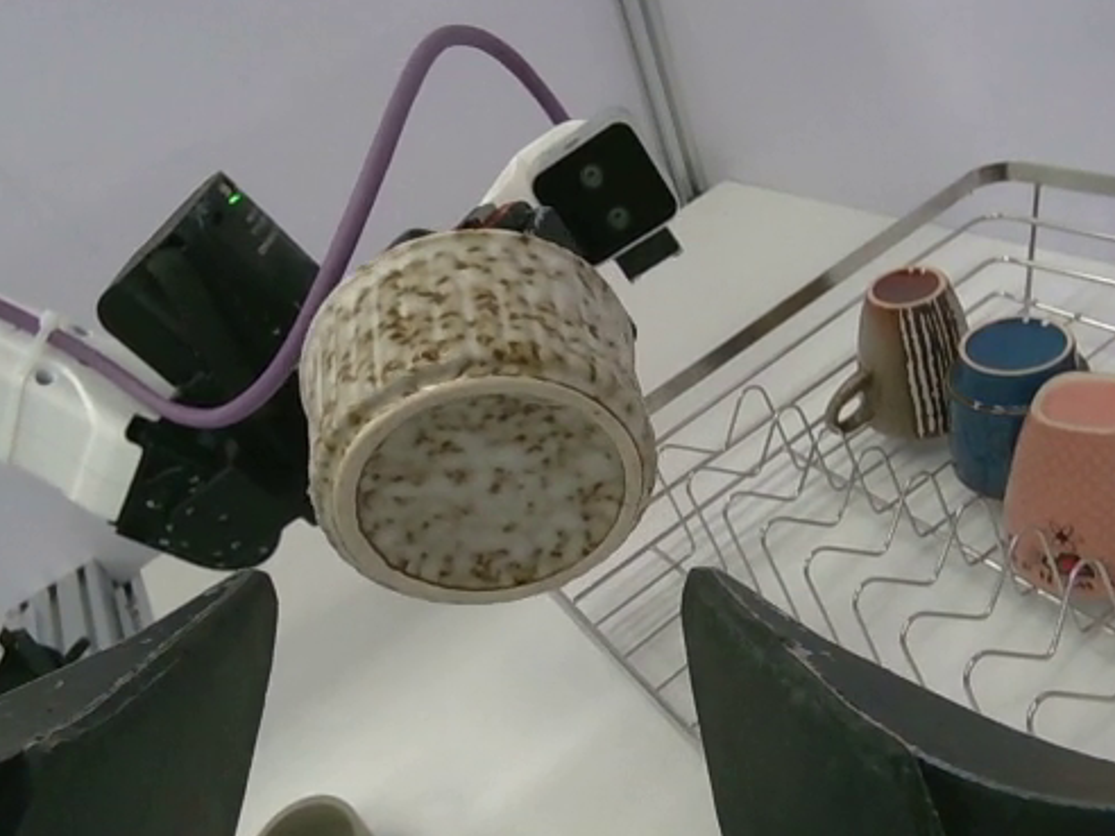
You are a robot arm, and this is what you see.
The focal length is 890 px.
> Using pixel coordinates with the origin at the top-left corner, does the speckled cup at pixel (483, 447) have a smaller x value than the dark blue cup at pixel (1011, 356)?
Yes
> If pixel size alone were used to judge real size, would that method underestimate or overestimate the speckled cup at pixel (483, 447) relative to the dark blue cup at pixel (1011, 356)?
Overestimate
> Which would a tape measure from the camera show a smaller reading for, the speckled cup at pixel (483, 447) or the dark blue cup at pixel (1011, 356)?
The speckled cup
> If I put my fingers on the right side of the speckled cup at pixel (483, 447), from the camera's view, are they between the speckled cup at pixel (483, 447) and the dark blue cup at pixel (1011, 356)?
Yes
